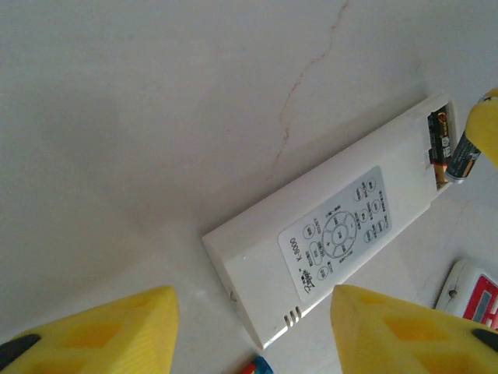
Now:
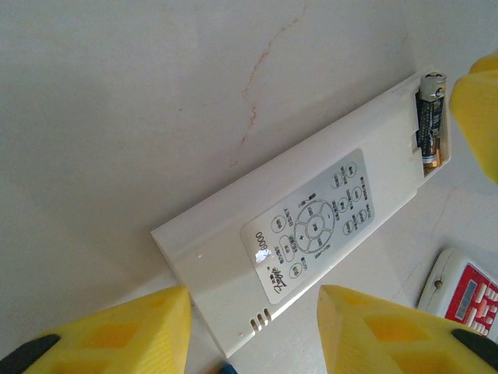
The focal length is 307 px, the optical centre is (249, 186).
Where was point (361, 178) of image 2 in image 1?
[379, 192]
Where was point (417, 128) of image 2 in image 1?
[430, 147]
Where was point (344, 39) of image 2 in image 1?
[364, 69]
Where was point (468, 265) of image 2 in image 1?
[482, 276]
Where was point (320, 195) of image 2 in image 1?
[345, 206]
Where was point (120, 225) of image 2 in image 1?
[176, 230]
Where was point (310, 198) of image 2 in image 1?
[335, 209]
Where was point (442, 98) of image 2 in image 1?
[452, 121]
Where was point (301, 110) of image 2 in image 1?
[327, 131]
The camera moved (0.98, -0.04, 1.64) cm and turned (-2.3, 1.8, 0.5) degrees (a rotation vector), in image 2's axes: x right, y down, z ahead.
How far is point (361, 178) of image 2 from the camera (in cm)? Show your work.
In image 1: (379, 192)
Lens distortion: small
With the camera's turn undone = (379, 192) rotated by (2.3, -1.8, -0.5) degrees = (368, 179)
Shift in x = 368 - 361 = 7 px, too small to triangulate
Depth ~ 12.3 cm
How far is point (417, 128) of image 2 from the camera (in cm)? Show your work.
In image 1: (430, 147)
Lens distortion: small
With the camera's turn undone = (430, 147) rotated by (2.3, -1.8, -0.5) degrees = (418, 134)
Shift in y = 134 - 128 = 6 px, too small to triangulate
Depth ~ 14.1 cm
